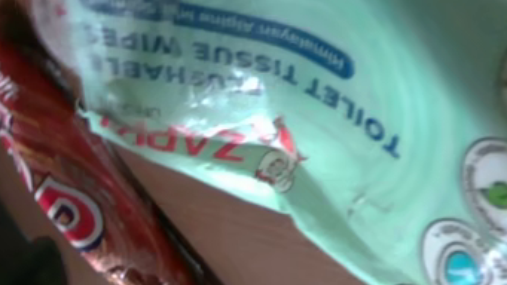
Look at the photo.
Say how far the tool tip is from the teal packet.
Roughly 55 mm

